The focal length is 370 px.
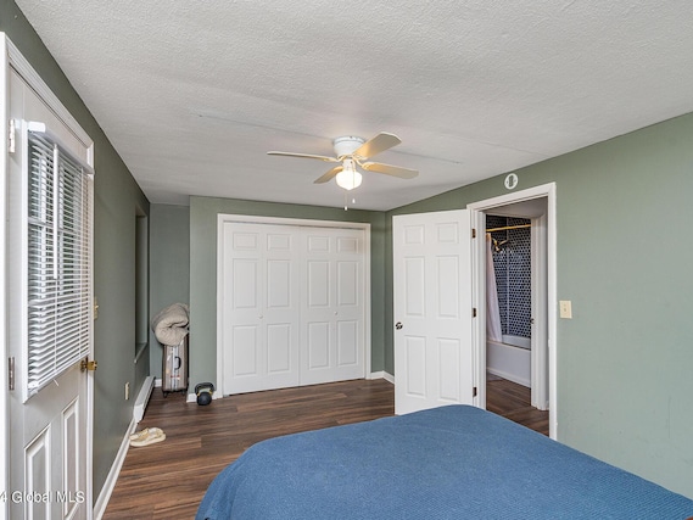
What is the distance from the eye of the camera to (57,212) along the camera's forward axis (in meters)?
1.46

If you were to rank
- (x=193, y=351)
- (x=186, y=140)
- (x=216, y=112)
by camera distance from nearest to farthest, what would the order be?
1. (x=216, y=112)
2. (x=186, y=140)
3. (x=193, y=351)

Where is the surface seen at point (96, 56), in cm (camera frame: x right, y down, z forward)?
(-101, -82, 152)

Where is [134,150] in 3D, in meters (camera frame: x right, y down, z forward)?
(-1.51, -0.78, 2.67)

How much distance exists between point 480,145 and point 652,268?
50.2 inches

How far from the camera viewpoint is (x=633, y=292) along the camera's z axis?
225 cm

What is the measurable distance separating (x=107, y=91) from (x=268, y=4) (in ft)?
3.56

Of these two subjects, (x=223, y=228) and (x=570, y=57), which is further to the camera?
(x=223, y=228)

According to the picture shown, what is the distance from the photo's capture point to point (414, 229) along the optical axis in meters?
3.88

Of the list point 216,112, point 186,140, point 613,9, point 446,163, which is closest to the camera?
point 613,9

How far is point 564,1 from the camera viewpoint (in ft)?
3.85

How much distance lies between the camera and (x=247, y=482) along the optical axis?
150cm

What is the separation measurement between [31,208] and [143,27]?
2.44 ft

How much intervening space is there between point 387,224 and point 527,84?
3.54 m

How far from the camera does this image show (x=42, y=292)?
1368 mm

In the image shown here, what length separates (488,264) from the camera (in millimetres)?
5248

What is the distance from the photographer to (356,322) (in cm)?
509

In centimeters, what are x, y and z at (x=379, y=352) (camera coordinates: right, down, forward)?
(46, 130, 519)

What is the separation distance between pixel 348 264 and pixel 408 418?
315cm

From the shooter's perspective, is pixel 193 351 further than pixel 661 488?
Yes

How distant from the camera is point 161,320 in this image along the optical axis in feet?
14.5

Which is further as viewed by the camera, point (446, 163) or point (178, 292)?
point (178, 292)

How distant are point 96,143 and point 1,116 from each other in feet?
3.99
